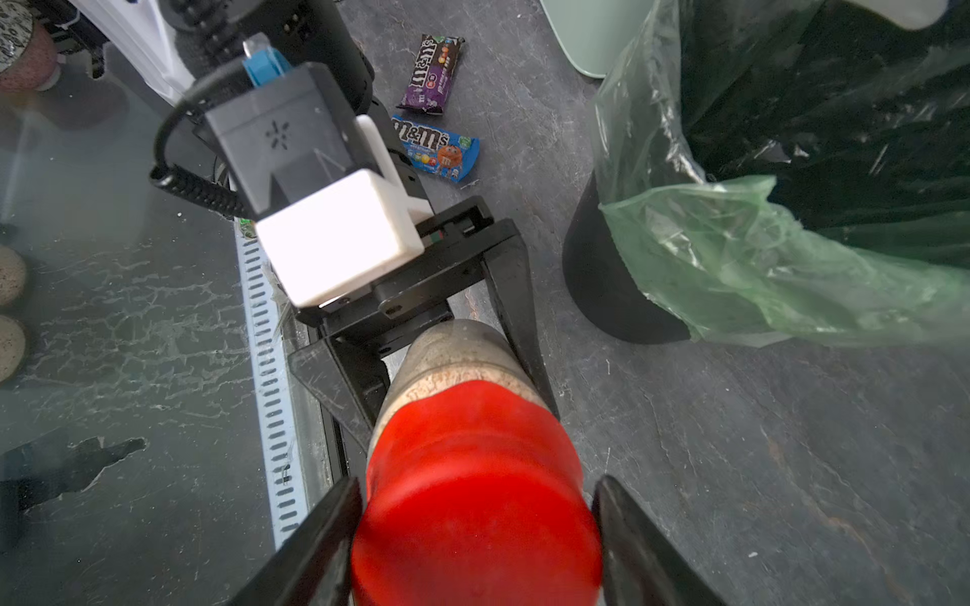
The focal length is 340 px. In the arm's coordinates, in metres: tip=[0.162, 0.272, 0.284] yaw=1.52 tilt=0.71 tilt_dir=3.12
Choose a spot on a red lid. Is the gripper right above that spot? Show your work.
Red lid: at (476, 528)
Spot straight below the gripper: (477, 495)
Gap right in the image ≈ 0.000 m
Gap up in the image ≈ -0.002 m
Image right, in the arm's axes = (cos(yaw), sin(yaw)) = (cos(1.52), sin(1.52)) = (0.051, 0.999)
Image up, in the arm's axes = (-sin(yaw), cos(yaw)) = (-0.999, 0.051)
Move = gap right × image right + gap up × image up = 0.000 × (0.051, 0.999) + (-0.002) × (-0.999, 0.051) = (0.002, 0.000) m
Goal = tip + move = (0.162, 0.272) + (0.002, 0.000) = (0.164, 0.272) m
Distance to move = √(0.002² + 0.000²) = 0.002 m
Lined up (within 0.02 m)? 0.002 < 0.02, so yes
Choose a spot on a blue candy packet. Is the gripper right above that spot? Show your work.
Blue candy packet: at (442, 152)
Spot straight below the gripper: (477, 495)
Gap right in the image ≈ -0.052 m
Gap up in the image ≈ 0.293 m
Image right, in the arm's axes = (cos(yaw), sin(yaw)) = (cos(1.52), sin(1.52)) = (0.051, 0.999)
Image up, in the arm's axes = (-sin(yaw), cos(yaw)) = (-0.999, 0.051)
Move = gap right × image right + gap up × image up = -0.052 × (0.051, 0.999) + 0.293 × (-0.999, 0.051) = (-0.295, -0.037) m
Goal = tip + move = (0.162, 0.272) + (-0.295, -0.037) = (-0.133, 0.235) m
Distance to move = √((-0.295)² + (-0.037)²) = 0.297 m
Lined up (within 0.02 m)? 0.297 ≥ 0.02, so no
